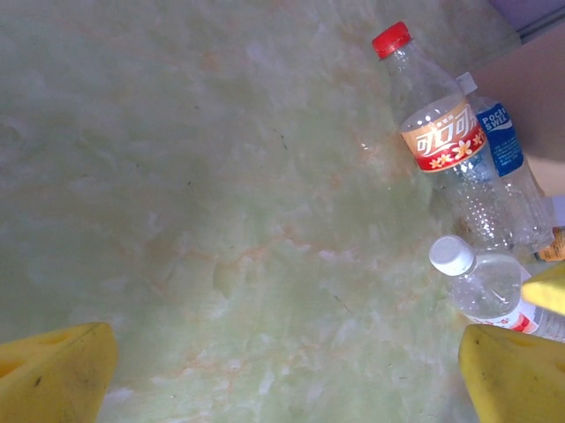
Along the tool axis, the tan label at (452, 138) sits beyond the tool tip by 21.8 centimetres.
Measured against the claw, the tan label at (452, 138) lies right.
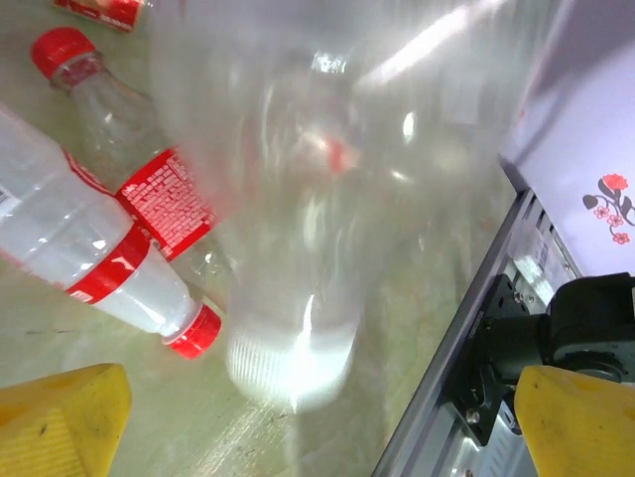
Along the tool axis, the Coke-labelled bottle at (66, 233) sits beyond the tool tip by 8.0 centimetres.
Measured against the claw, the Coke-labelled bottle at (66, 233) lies left.
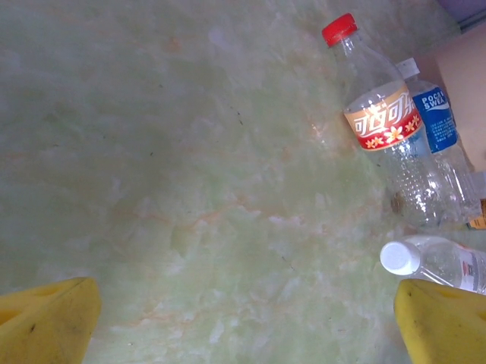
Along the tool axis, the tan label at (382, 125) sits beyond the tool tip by 20.7 centimetres.
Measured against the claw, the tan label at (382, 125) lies right.
